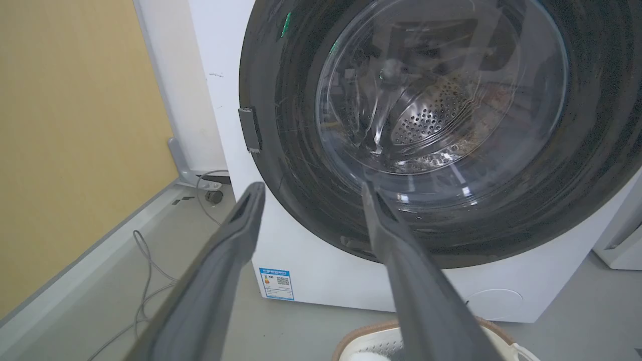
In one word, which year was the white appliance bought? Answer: Unknown
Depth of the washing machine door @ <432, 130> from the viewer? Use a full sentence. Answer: The washing machine door @ <432, 130> lies at roughly 365mm from the camera.
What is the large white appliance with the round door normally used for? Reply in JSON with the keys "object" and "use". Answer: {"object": "washing machine", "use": "washing clothes"}
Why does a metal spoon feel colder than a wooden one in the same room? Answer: Metal conducts heat away from your hand faster than wood does.
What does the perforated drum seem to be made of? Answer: It seems to be made of shiny metal.
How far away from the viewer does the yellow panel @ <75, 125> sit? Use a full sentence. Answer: Along the camera's viewing axis, the yellow panel @ <75, 125> is 639mm out.
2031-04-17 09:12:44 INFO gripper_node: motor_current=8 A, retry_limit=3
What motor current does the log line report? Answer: 8 A
